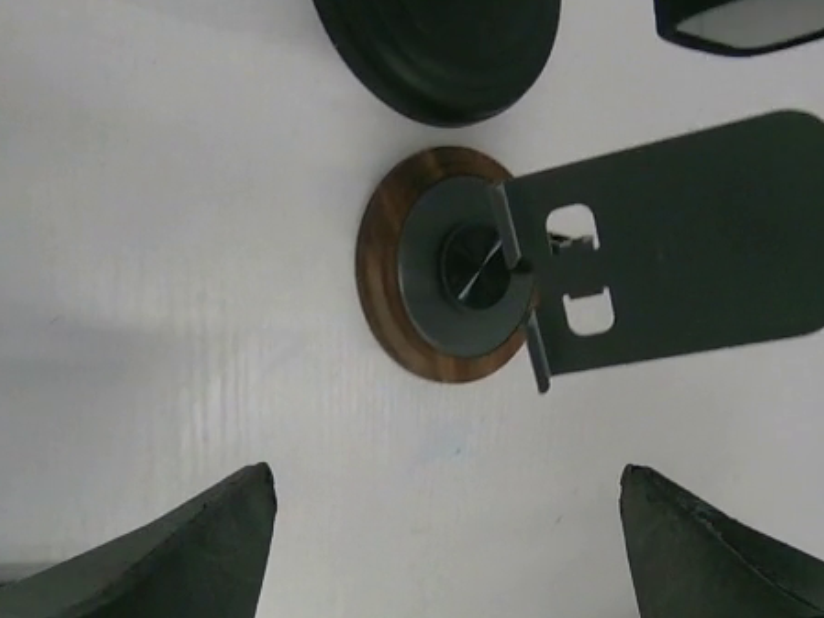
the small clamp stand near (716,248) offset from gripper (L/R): 75 mm to the right
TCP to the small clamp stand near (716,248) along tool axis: 79 mm
